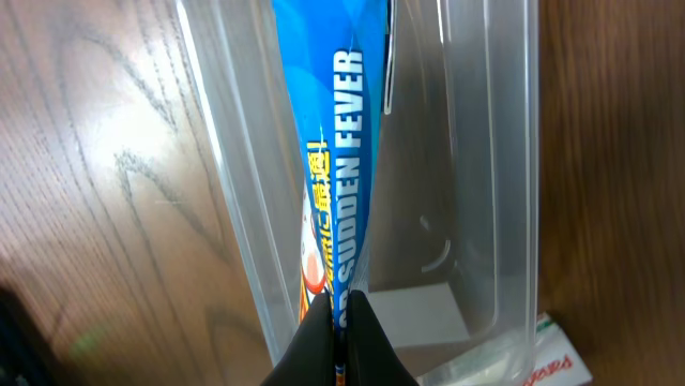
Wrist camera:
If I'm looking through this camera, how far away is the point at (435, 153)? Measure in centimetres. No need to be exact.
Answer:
~24 cm
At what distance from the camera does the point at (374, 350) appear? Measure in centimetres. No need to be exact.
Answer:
~6 cm
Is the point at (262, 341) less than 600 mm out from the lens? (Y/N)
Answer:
Y
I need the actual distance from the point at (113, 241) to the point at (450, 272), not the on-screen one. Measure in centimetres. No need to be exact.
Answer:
~27 cm
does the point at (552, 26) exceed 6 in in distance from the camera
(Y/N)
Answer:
Y
